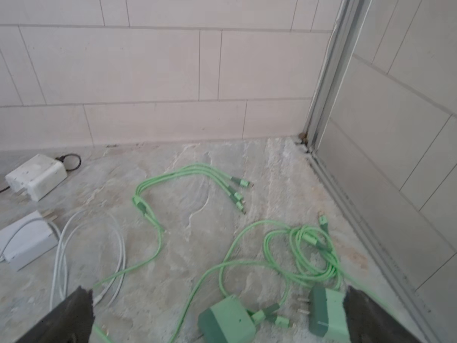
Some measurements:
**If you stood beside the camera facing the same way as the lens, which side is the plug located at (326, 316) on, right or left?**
right

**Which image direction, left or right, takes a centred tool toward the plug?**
right

